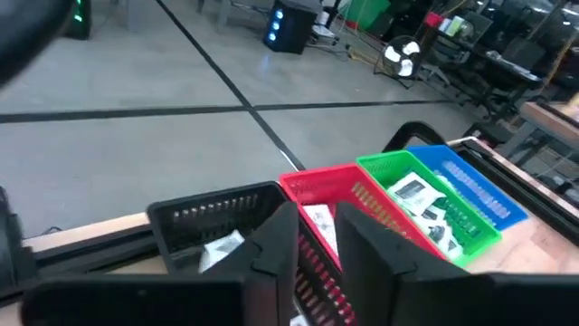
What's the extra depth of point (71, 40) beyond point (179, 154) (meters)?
That's about 0.50 metres.
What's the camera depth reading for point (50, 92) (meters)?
It's 1.61 metres away.
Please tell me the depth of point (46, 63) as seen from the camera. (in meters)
Approximately 1.79 metres.
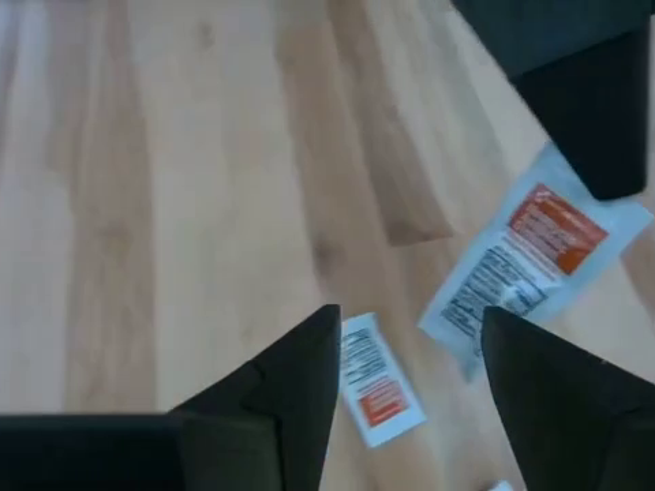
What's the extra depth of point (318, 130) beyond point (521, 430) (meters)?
That's about 0.21 metres.
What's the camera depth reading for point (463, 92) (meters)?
It's 0.30 metres away.
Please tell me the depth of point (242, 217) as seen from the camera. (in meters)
Approximately 0.27 metres.
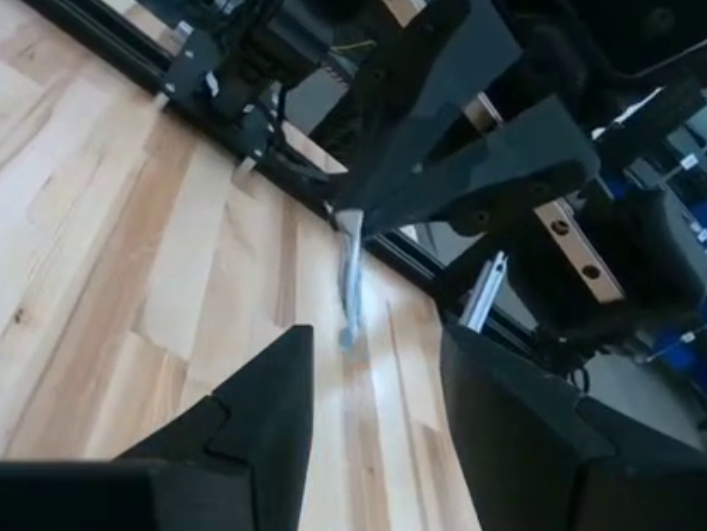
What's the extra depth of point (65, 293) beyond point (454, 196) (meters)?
That's about 0.16 metres.
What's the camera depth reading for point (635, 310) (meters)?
It's 0.20 metres away.
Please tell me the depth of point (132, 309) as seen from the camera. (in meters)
Approximately 0.35 metres.
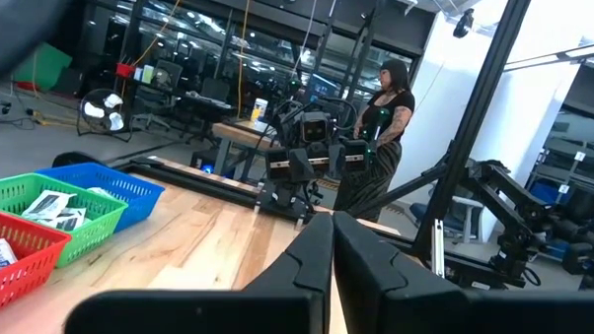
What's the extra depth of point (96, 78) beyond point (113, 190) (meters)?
That's about 3.95 metres.
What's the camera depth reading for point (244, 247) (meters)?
It's 0.57 metres away.
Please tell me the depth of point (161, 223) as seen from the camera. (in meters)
Approximately 0.56 metres.
